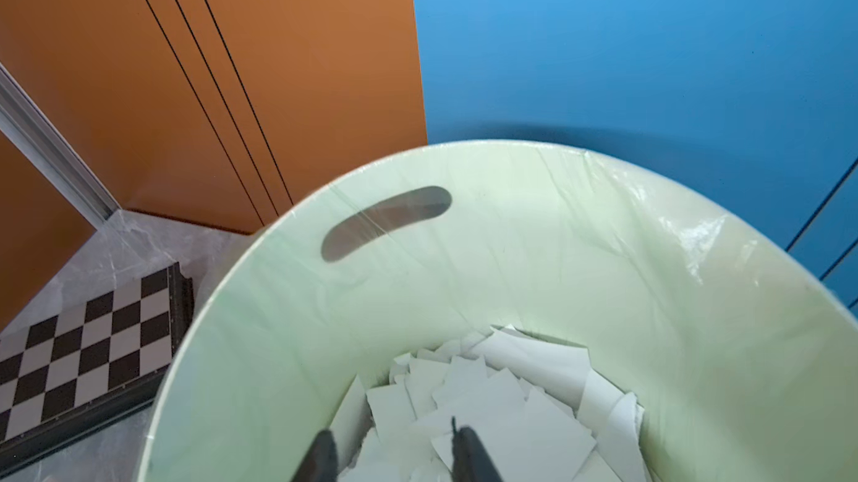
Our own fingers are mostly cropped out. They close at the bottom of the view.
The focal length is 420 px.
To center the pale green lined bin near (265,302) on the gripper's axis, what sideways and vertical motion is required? The alignment correction needed for the pale green lined bin near (265,302) in the gripper frame is 0.072m left and 0.052m down.
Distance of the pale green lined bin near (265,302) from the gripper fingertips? Around 0.147m to the pale green lined bin near (265,302).
